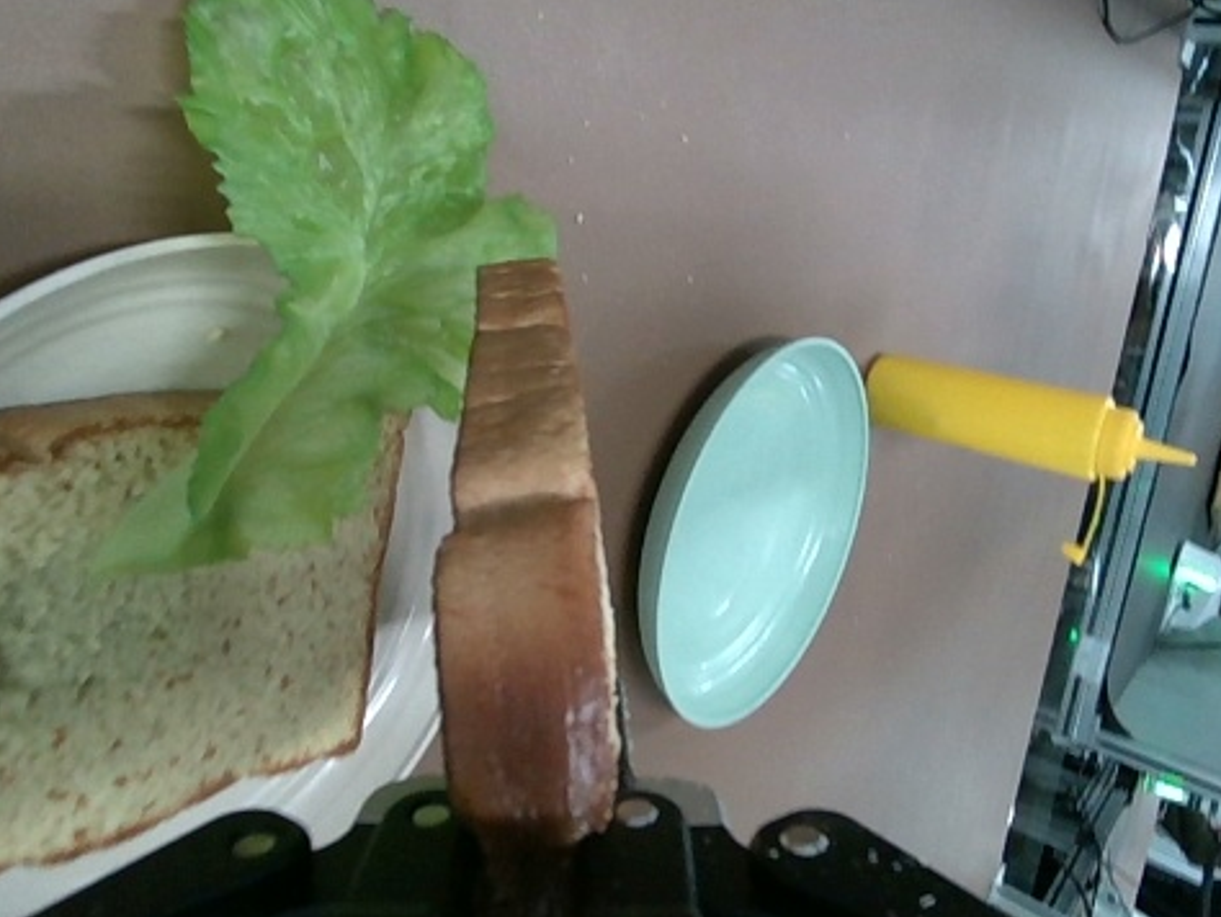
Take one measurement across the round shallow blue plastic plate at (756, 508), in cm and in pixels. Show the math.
True span: about 19.6 cm
Edge pixels: (681, 715), (821, 341)
Span in pixels = sqrt((821 - 681)^2 + (715 - 341)^2) = 399 px
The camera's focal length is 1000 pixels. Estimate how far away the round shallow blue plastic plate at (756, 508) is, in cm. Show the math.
Distance = focal length * true span / span in pixels = 1000 * 19.6 / 399 = 49.1 cm
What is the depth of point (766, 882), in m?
0.106
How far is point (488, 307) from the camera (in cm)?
16.4
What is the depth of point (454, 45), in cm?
30.9
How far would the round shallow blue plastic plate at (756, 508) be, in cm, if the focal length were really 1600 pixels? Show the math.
Distance = focal length * true span / span in pixels = 1600 * 19.6 / 399 = 78.6 cm
